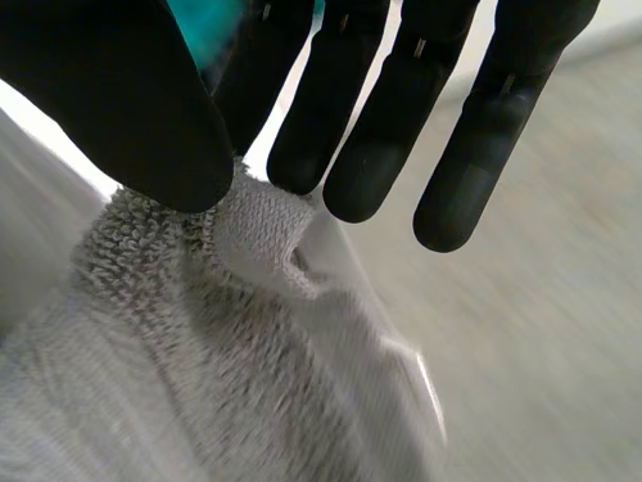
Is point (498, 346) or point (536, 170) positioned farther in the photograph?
point (536, 170)

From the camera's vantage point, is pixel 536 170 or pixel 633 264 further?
pixel 536 170

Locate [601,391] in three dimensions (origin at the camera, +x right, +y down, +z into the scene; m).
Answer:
(0.310, 0.166, 0.577)

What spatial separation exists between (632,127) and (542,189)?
0.156 meters

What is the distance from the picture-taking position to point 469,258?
0.718 meters

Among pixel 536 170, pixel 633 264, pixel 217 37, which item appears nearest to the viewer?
pixel 217 37

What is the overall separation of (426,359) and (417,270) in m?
0.133

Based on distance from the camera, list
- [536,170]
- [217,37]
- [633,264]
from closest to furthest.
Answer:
[217,37] < [633,264] < [536,170]

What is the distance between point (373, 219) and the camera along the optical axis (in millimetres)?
814

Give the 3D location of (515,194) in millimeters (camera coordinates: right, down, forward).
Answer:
(281, -67, 748)

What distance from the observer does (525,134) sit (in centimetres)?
80.1

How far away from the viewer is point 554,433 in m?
0.570

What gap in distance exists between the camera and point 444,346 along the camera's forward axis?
664 mm

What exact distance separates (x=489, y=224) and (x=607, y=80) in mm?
312

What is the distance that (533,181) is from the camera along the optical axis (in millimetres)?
750

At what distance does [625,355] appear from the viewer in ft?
1.931

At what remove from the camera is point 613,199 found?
0.693 metres

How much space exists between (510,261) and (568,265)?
2.72 inches

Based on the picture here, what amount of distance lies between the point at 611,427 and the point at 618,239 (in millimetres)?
237

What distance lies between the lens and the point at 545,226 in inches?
27.80

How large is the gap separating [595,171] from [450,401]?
38.3cm

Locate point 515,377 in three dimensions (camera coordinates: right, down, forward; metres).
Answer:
(0.230, 0.162, 0.615)
